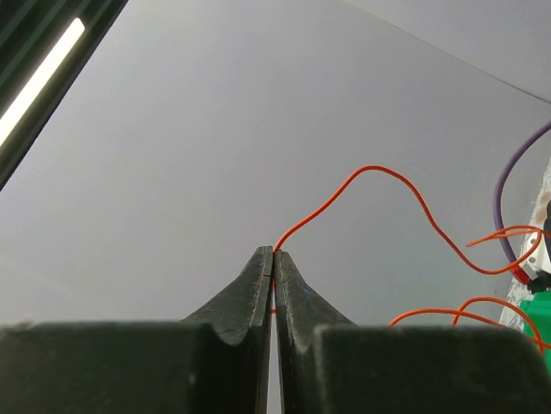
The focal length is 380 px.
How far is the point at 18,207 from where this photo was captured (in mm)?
707

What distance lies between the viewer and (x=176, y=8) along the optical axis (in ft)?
2.71

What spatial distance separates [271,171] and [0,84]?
193.9cm

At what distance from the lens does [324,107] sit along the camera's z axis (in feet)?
2.65

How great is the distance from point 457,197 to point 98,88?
0.78 meters

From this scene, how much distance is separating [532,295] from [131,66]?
2.934 ft

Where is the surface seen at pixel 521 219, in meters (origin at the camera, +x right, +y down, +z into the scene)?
(0.523, 0.027, 0.791)

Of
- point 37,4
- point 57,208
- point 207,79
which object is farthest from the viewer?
point 37,4

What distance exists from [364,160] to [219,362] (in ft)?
2.58

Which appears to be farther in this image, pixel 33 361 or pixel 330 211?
pixel 330 211

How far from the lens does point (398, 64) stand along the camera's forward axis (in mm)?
848

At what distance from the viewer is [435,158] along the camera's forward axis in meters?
0.81

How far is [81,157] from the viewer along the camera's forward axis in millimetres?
737

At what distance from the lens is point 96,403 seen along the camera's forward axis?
30 millimetres

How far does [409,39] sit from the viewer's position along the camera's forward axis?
0.86 m

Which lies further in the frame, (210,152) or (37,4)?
(37,4)

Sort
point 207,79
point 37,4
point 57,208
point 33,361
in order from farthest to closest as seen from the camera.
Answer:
point 37,4 → point 207,79 → point 57,208 → point 33,361

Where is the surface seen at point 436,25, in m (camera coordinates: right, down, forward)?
(0.352, -0.395, 0.819)

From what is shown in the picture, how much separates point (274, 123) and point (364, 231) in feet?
0.95

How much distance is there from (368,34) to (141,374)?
3.107ft

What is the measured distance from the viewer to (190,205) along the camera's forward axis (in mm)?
737

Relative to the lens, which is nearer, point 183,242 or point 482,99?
point 183,242

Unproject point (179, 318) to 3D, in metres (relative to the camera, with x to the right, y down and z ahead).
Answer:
(-0.177, 0.206, 0.693)
